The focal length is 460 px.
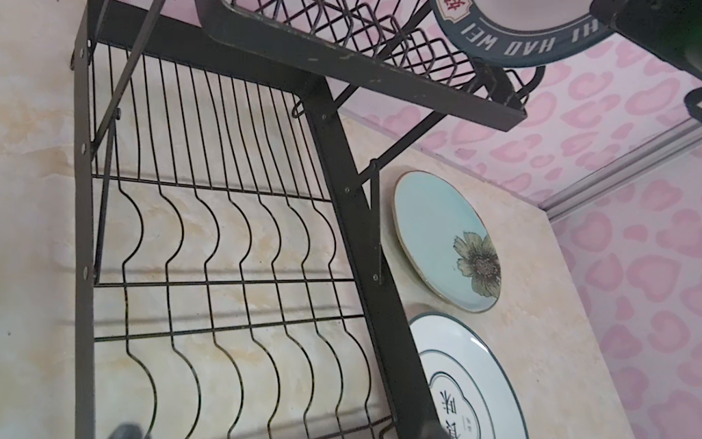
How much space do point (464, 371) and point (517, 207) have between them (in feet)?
1.304

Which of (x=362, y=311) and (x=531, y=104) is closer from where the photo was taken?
(x=362, y=311)

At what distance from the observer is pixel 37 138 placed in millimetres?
355

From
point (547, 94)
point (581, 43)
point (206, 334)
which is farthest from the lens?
point (547, 94)

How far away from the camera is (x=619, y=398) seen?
0.849 metres

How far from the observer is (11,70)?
36.4 cm

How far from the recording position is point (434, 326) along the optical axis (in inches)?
22.65

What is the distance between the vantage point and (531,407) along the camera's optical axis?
639 mm

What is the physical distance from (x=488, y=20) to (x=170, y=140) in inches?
12.04

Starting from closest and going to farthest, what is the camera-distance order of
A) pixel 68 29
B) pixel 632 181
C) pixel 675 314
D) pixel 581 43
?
pixel 581 43 → pixel 68 29 → pixel 675 314 → pixel 632 181

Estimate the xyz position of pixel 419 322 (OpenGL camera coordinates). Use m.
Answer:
(0.073, -0.109, -0.559)

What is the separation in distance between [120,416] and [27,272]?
0.120m

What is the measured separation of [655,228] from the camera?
87.3cm

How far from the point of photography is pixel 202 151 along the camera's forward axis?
460 mm

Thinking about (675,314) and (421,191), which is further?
(675,314)

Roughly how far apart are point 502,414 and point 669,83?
1.777 ft

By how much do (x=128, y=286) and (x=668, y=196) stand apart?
2.882 feet

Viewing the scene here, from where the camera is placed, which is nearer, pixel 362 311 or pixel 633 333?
pixel 362 311

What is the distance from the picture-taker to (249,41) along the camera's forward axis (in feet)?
0.676

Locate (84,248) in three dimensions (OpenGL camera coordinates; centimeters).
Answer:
(-20.2, -2.1, -32.0)

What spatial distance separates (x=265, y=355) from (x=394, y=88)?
25.0cm

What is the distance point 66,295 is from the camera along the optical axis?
32.1cm

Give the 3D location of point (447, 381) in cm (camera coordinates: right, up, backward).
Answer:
(10.3, -17.0, -55.6)
